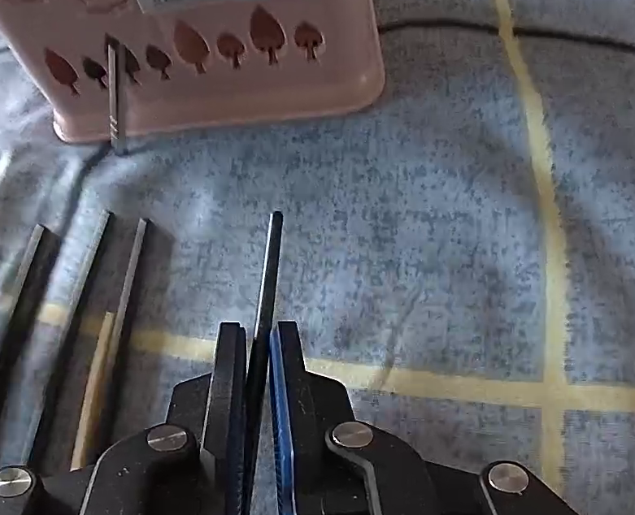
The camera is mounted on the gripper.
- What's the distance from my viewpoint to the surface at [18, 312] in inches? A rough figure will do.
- roughly 6 inches
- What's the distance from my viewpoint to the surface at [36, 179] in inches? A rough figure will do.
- roughly 7 inches
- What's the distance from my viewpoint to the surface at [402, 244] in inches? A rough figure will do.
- roughly 6 inches
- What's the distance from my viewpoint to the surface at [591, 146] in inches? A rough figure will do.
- roughly 6 inches
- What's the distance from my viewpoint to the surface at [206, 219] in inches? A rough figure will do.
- roughly 6 inches
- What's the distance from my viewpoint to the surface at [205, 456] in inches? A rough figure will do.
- roughly 3 inches
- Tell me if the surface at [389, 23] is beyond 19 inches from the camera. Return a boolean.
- false
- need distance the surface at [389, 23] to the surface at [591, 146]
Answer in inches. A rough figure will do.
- roughly 4 inches
